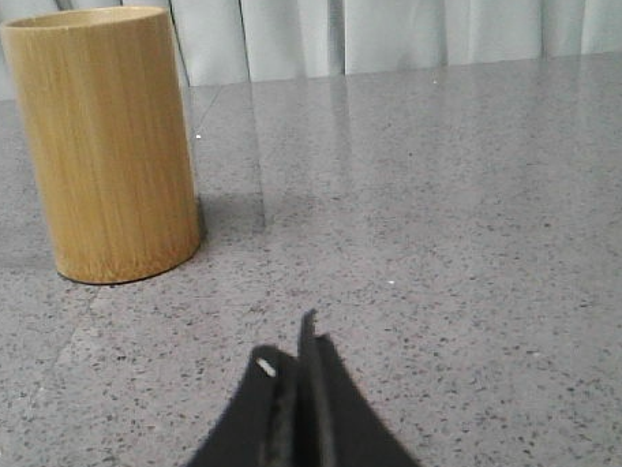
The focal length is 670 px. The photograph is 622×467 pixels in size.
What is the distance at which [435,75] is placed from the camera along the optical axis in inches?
28.02

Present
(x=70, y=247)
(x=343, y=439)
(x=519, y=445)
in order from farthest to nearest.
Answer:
(x=70, y=247) → (x=519, y=445) → (x=343, y=439)

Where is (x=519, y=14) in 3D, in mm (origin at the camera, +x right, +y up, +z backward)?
(221, 233, -721)

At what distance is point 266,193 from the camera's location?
0.45 metres

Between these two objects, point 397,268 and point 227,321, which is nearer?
point 227,321

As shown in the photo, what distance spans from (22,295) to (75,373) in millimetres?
86

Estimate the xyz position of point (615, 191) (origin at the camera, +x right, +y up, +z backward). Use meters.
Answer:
(0.180, 0.025, -0.408)

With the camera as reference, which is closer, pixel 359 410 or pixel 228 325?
pixel 359 410

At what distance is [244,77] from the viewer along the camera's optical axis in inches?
29.80

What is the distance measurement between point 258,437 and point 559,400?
0.628 ft

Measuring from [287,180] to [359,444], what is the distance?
1.282ft

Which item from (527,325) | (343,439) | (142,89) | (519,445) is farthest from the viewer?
(142,89)

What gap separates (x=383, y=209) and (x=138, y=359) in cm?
18.3

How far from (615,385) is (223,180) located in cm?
29.9

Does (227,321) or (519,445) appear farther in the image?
(227,321)

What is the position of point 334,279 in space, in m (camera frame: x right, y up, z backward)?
(0.012, -0.023, -0.337)

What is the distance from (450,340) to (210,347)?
10.1 cm

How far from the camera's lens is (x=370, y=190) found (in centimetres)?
44.0

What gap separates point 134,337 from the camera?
11.84 inches

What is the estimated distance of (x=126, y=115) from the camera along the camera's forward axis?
314 mm

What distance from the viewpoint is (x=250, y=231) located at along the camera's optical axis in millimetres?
394

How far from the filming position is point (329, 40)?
0.74 meters

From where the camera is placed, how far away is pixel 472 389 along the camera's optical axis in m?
0.25
